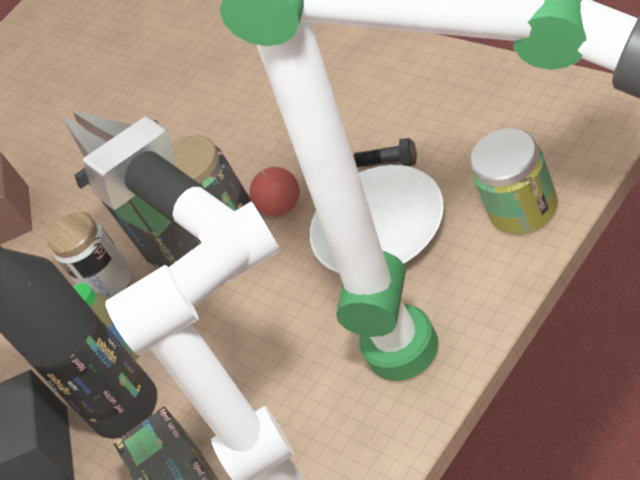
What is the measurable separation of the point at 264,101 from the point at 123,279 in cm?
32.7

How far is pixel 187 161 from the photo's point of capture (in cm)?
149.8

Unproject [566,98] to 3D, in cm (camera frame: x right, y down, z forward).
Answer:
(29.8, -17.1, 151.1)

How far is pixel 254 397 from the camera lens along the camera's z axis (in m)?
1.398

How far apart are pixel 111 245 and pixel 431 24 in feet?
2.158

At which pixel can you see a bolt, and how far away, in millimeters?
(388, 155), 1527 millimeters

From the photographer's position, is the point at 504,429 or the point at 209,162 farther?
the point at 504,429

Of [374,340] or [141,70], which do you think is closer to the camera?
[374,340]

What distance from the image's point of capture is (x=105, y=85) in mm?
1865

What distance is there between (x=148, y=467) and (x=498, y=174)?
0.480 m

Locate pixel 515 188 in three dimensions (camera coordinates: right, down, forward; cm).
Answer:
(21.0, -5.5, 134.3)

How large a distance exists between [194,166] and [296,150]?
40.7 cm

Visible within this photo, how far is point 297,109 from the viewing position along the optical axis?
3.433 ft

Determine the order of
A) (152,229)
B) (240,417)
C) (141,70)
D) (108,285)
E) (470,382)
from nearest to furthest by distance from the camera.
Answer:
1. (240,417)
2. (470,382)
3. (152,229)
4. (108,285)
5. (141,70)

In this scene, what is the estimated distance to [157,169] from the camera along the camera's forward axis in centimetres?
117.3

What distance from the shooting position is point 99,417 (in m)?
1.397

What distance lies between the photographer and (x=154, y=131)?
1.204m

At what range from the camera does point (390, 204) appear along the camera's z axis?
1.501 meters
